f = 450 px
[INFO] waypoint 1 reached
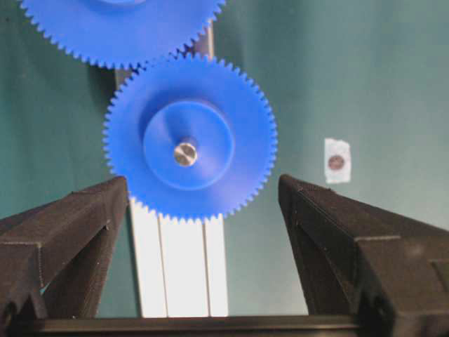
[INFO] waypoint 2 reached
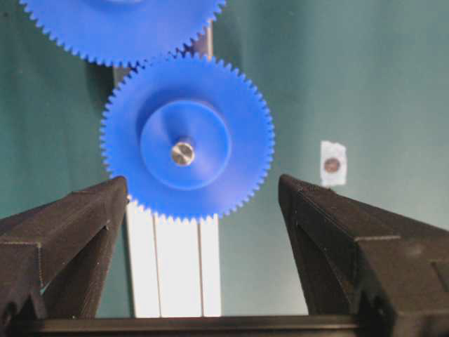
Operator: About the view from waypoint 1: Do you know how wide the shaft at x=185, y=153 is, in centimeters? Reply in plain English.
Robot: Looks like 1.3 centimetres.
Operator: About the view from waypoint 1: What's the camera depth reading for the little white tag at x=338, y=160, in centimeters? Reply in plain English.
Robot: Depth: 31.7 centimetres.
